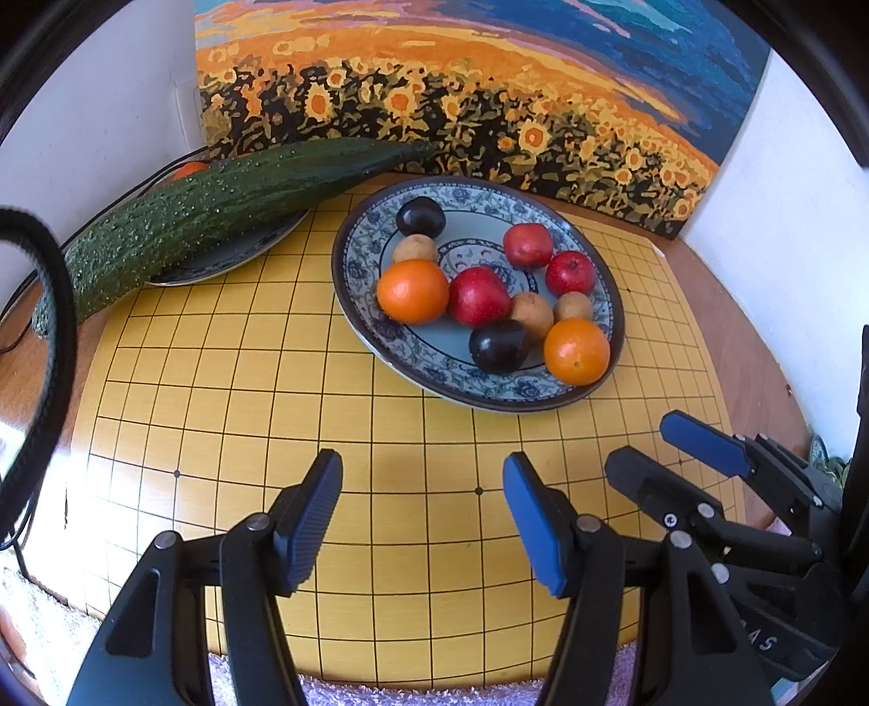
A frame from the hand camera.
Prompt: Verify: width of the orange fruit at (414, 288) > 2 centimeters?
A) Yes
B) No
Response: A

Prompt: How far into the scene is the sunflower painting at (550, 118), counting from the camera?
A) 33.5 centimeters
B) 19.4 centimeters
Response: B

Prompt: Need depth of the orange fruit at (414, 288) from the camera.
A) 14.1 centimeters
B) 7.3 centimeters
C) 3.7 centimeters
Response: A

